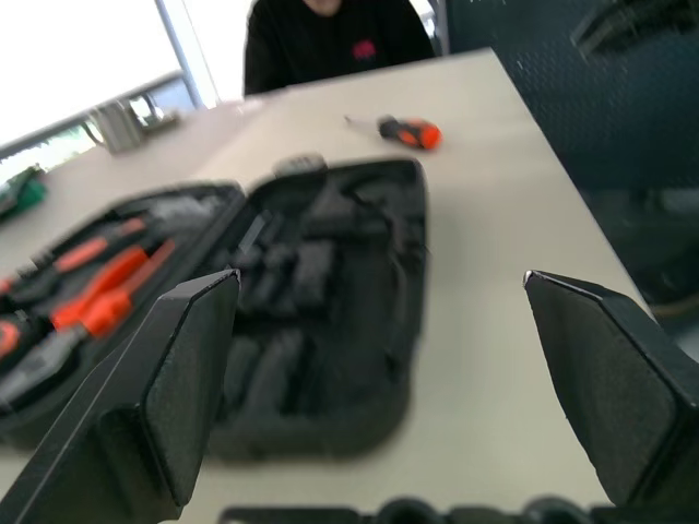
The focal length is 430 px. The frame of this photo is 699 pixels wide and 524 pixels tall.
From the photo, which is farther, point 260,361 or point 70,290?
point 70,290

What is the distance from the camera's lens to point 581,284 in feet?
0.282

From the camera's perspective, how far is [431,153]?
400mm

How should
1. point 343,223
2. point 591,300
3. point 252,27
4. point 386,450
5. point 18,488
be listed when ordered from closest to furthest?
point 18,488
point 591,300
point 386,450
point 343,223
point 252,27

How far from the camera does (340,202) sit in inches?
11.68

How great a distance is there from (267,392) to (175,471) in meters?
0.103

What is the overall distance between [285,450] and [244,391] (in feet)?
0.107

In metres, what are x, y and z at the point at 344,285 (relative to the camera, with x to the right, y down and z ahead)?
(-0.002, 0.012, 0.237)

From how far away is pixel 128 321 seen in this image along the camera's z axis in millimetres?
225

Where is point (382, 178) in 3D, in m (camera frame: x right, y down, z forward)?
(0.025, -0.064, 0.322)

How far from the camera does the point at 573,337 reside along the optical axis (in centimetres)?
8.3

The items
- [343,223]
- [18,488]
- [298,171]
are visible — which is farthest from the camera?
[298,171]

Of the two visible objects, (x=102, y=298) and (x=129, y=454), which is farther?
(x=102, y=298)

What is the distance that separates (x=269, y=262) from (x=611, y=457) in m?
0.201

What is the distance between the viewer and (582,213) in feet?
0.875

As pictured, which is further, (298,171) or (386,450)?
(298,171)

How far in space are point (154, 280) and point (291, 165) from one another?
192 mm

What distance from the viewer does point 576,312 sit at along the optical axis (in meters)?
0.083

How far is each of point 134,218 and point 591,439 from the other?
0.358 m

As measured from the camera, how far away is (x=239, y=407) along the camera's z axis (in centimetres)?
16.6

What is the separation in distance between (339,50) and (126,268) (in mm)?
844

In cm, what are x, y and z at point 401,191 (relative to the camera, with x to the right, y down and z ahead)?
(3.6, -4.9, 29.6)

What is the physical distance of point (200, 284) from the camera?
8.7 centimetres
